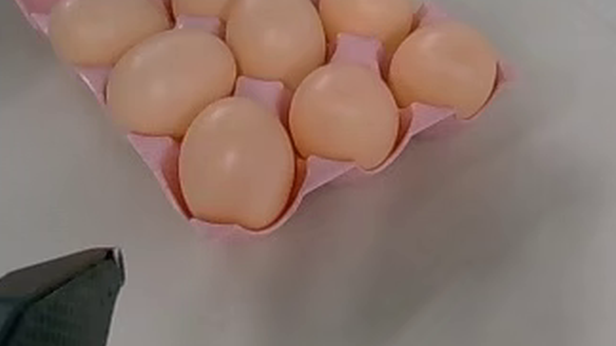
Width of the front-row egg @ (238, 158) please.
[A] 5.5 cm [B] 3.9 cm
[B] 3.9 cm
